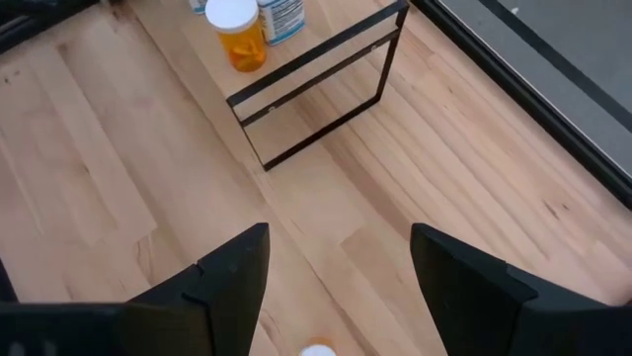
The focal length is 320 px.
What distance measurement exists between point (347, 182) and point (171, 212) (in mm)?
247

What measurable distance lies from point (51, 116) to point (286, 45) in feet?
1.339

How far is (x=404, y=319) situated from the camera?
15.64 inches

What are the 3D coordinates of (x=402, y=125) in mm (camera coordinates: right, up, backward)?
(130, 81, -473)

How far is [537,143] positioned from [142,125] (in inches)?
22.93

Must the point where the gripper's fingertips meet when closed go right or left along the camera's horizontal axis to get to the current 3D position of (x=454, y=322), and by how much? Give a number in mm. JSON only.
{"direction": "right", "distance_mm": 25}

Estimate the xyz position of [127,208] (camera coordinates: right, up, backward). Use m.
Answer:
(-0.260, -0.039, -0.447)

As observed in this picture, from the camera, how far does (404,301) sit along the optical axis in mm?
404

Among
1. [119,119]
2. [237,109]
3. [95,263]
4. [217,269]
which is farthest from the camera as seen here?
[119,119]

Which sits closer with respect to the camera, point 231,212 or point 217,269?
point 217,269

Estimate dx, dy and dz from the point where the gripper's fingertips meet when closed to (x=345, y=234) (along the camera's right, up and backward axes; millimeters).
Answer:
(31, -54, -320)

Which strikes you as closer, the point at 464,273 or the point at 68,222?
the point at 464,273

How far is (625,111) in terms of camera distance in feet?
4.482

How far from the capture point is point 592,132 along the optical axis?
134.2 centimetres

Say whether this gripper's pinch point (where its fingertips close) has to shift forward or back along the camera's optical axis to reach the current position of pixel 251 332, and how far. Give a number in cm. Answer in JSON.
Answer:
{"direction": "back", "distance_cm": 2.3}

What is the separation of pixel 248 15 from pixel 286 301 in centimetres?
32.3

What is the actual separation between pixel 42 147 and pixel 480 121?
0.653m

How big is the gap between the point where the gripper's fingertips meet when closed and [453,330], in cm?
4.3

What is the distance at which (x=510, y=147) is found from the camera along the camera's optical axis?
45.8 centimetres

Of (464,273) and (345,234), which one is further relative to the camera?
(345,234)

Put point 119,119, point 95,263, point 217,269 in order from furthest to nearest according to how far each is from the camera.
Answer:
1. point 119,119
2. point 95,263
3. point 217,269

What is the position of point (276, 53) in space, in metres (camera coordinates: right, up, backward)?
(-0.040, 0.133, -0.338)

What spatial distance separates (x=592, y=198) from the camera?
17.09 inches

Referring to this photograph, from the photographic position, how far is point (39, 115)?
49.4cm

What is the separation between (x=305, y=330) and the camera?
0.397 m

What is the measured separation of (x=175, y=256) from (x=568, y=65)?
179.0 cm

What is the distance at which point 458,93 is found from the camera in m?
0.486
